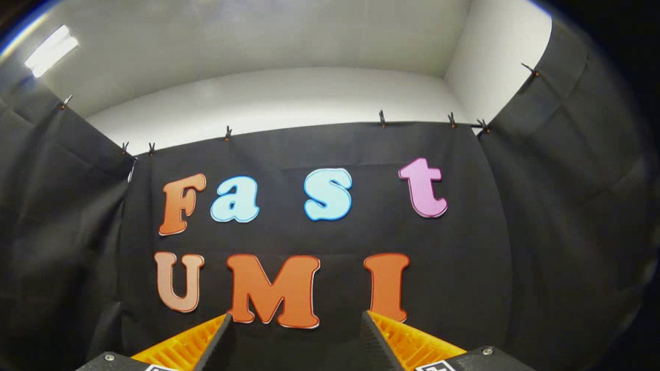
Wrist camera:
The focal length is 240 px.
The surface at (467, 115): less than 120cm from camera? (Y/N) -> N
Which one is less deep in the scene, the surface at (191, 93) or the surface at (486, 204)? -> The surface at (486, 204)
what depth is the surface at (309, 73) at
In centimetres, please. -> 227.9cm
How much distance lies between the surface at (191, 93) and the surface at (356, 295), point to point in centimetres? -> 264.0cm
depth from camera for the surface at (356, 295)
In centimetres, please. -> 72.5cm
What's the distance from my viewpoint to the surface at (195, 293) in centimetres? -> 74.2cm
